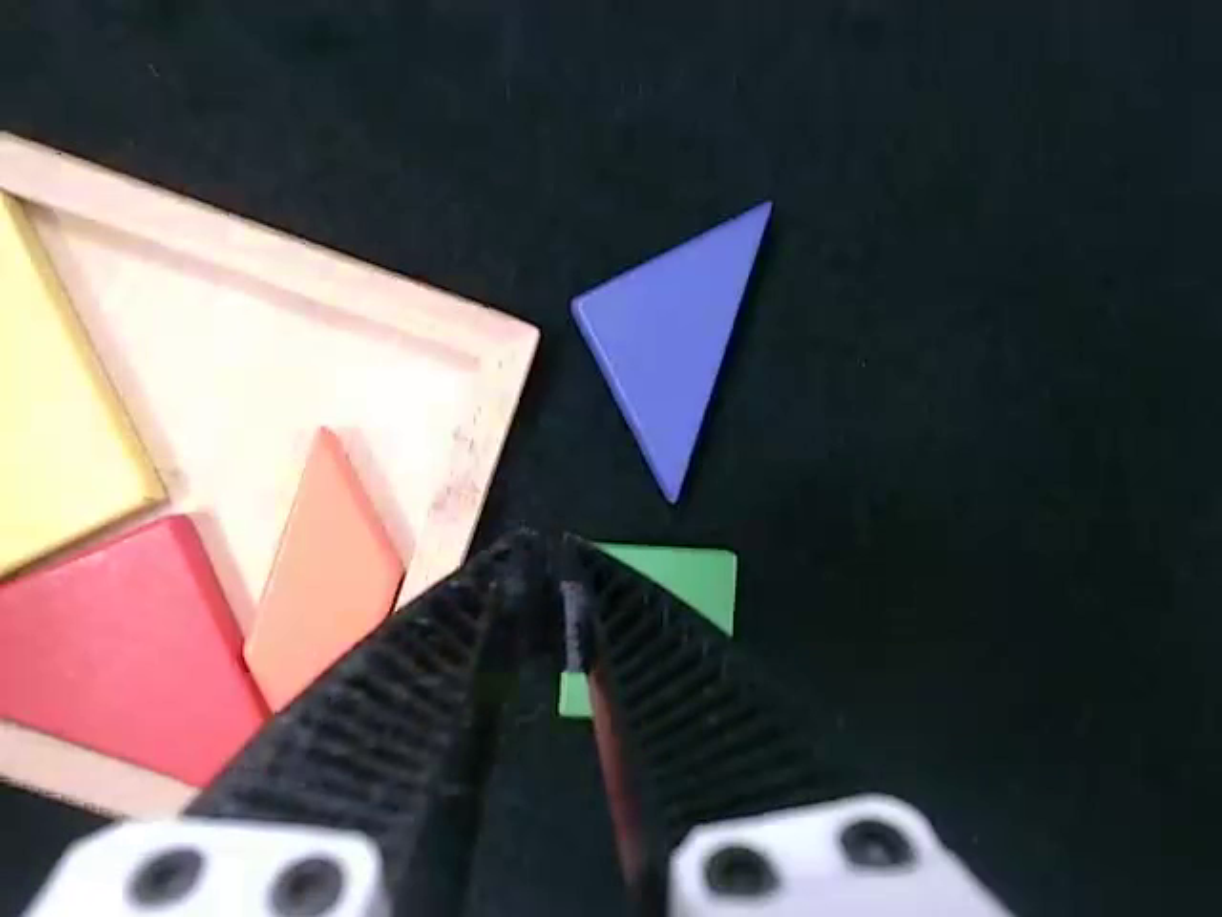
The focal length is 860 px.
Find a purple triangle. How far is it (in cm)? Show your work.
Position in the image: (655, 325)
Edges: (574, 305), (723, 353)
Size in pixels = √((723 − 574)² + (353 − 305)²) = 157 px
Real size ≈ 3.3 cm
Distance from the camera = focal length × real size / size in pixels = 860 × 3.3 / 157 = 18.1 cm
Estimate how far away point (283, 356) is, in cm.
18.3
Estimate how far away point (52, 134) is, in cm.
18.2
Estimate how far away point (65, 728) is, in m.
0.173
